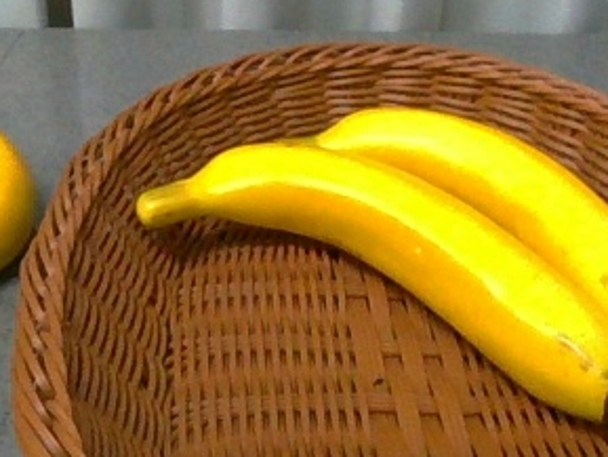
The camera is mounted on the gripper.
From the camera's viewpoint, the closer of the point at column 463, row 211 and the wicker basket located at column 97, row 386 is the wicker basket located at column 97, row 386.
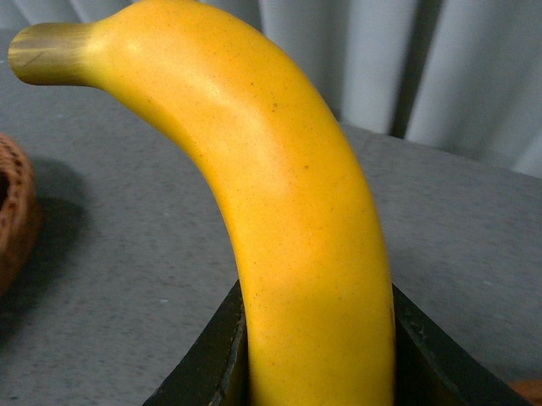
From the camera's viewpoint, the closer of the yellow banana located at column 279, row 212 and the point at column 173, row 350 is the yellow banana located at column 279, row 212.
